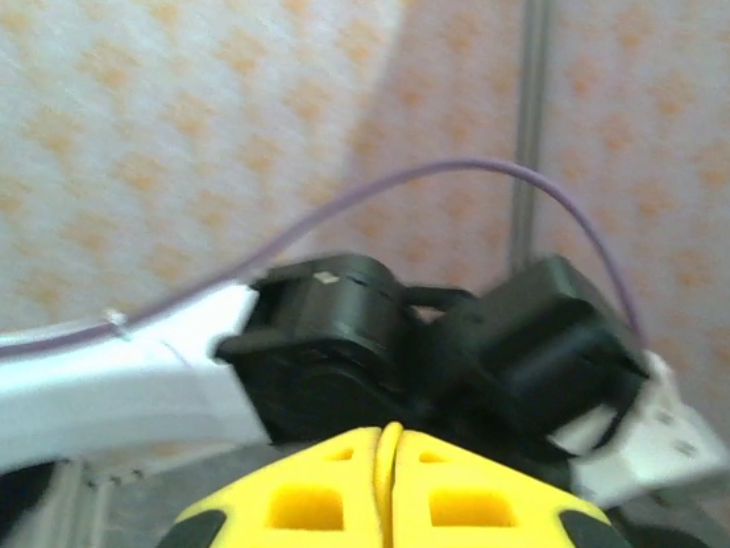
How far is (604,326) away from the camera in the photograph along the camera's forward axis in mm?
198

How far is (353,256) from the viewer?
25.6 cm

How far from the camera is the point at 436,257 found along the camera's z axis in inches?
32.56

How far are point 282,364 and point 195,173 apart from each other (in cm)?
49.8

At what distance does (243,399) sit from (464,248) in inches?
25.96

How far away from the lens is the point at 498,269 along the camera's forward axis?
0.881 m

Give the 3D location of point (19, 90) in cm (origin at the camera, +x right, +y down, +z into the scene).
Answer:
(-36.2, -19.3, 54.9)

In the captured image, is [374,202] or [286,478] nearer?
[286,478]

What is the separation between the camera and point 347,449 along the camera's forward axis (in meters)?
0.083

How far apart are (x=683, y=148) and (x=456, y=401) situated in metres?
0.476

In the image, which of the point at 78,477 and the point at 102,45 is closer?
the point at 102,45

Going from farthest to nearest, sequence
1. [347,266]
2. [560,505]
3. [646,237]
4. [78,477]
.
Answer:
[78,477]
[646,237]
[347,266]
[560,505]

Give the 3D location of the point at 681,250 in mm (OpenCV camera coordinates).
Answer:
(364, -26, 569)

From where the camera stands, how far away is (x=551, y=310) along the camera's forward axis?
20.1cm

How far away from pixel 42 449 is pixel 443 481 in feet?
0.843

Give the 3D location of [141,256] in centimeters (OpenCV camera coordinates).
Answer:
(-28.5, -2.3, 67.2)

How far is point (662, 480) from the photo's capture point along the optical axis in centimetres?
24.7

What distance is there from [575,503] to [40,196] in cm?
67.9

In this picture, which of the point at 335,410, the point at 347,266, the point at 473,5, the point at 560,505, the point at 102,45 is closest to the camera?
the point at 560,505

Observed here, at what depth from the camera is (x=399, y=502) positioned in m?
0.067

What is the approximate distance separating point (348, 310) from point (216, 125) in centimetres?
48.8

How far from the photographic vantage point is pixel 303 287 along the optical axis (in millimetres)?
239

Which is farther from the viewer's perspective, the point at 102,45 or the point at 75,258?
the point at 75,258
